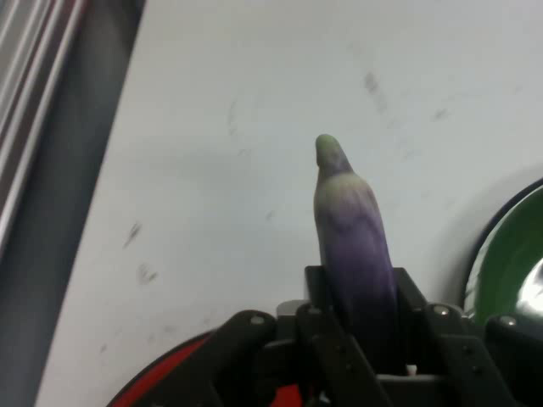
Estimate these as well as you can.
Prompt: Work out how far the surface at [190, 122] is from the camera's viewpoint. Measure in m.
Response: 0.419

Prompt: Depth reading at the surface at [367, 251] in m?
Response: 0.150

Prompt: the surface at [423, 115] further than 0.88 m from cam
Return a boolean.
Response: false

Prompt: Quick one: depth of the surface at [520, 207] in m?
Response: 0.332

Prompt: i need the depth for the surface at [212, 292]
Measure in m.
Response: 0.357

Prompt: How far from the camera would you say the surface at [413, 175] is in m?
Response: 0.371

